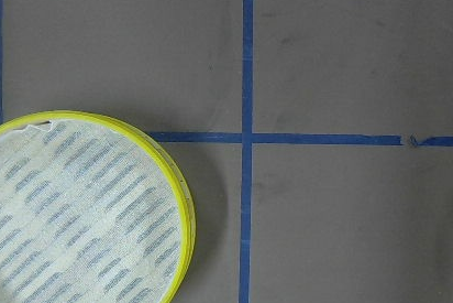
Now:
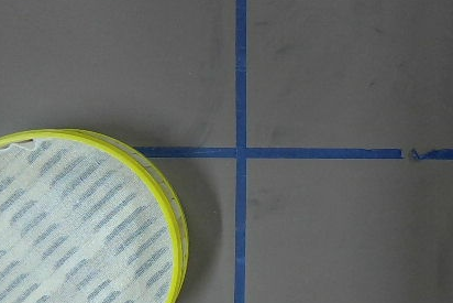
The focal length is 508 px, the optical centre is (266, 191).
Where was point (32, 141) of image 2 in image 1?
[48, 123]
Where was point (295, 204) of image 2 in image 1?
[298, 188]
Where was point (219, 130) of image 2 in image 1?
[226, 116]
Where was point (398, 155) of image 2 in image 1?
[397, 142]
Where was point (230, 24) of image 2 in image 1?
[237, 15]
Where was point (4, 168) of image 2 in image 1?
[21, 148]
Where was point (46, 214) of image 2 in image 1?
[60, 194]
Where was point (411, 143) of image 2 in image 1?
[410, 130]
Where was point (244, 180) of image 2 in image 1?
[250, 164]
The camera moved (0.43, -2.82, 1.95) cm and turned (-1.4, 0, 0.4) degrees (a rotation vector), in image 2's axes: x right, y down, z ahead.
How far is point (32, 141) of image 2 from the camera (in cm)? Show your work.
In image 1: (48, 123)
Lens distortion: small
Corrected for the turn = (48, 123) rotated by (1.4, 0, -0.4) degrees = (47, 112)
Parallax in y = 112 - 141 = -29 px
Pixels from centre = 112 - 191 = -79 px
Depth = (focal length * move down - pixels from centre * move ahead) / parallax = (508 * (-2.82) - (-79) * 1.95) / (-29) = (-1432.56 - (-154.05)) / (-29) = -1278.51 / (-29) = 44.1 cm
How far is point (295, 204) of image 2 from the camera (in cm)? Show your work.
In image 1: (298, 188)
Lens distortion: small
Corrected for the turn = (298, 188) rotated by (1.4, 0, -0.4) degrees = (298, 175)
Parallax in y = 175 - 204 = -29 px
Pixels from centre = 175 - 191 = -16 px
Depth = (focal length * move down - pixels from centre * move ahead) / parallax = (508 * (-2.82) - (-16) * 1.95) / (-29) = (-1432.56 - (-31.2)) / (-29) = -1401.36 / (-29) = 48.3 cm
